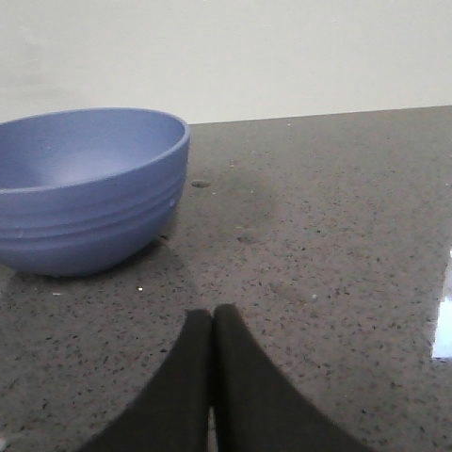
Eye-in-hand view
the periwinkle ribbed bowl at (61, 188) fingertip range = 4.7 in
